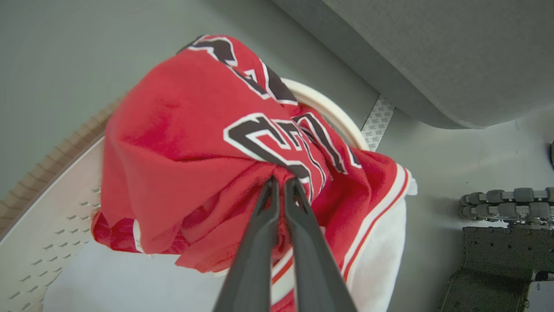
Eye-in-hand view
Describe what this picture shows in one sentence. A dark two-fingered gripper is at a bunched-up red garment with black-and-white lettering, over a pale perforated basket on a grey surface.
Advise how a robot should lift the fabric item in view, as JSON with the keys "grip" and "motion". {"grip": "pinch a gathered fold firmly between the fingertips", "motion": "lift slowly straight up so the fabric clears the rim without snagging"}
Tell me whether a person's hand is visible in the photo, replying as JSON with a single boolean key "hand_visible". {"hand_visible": false}
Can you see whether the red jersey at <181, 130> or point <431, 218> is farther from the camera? I think point <431, 218>.
